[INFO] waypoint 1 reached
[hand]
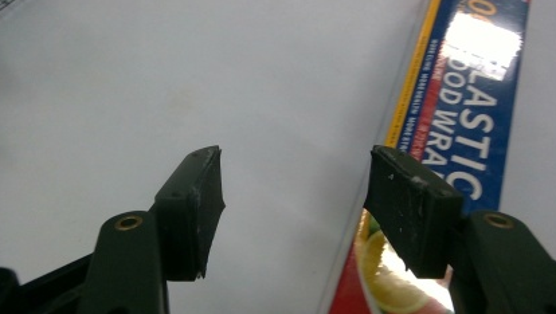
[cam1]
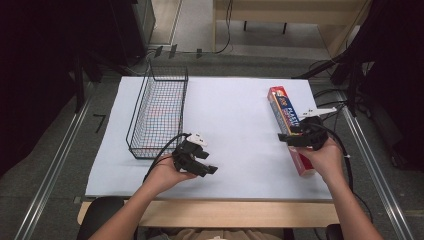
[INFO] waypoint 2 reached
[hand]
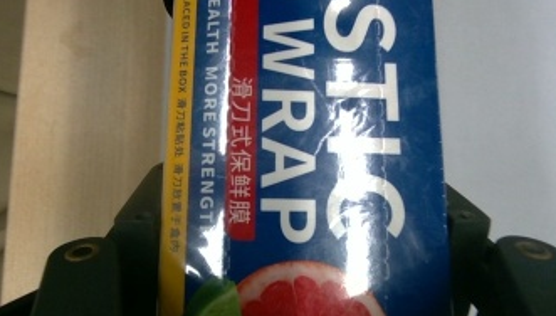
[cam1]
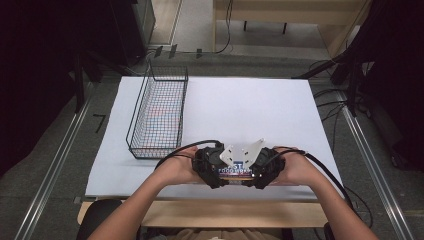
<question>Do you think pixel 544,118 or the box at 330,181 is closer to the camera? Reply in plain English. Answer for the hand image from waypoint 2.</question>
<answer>The box at 330,181 is in front.</answer>
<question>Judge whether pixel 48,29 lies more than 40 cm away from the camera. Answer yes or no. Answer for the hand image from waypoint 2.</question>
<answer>no</answer>
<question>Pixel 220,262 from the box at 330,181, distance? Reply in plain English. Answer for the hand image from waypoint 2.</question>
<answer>Estimated: 2.5 cm.</answer>
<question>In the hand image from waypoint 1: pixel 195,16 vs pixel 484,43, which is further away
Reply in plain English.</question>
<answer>Pixel 195,16, it's more distant.</answer>
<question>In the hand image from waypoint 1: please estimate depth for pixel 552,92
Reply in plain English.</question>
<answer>19.9 cm.</answer>
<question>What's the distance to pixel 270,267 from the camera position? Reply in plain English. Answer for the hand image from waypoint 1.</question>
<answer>The depth is 16.7 cm.</answer>
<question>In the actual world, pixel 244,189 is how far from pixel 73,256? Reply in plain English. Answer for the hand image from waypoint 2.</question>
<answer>Estimated: 3.7 cm.</answer>
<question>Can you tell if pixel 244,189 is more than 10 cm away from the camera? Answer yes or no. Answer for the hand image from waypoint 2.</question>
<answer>no</answer>
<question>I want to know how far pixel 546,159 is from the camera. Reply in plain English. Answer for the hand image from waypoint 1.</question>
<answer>Depth: 18.3 cm.</answer>
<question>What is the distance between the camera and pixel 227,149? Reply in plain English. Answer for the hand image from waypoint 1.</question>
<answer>It's roughly 20.1 cm from the lens.</answer>
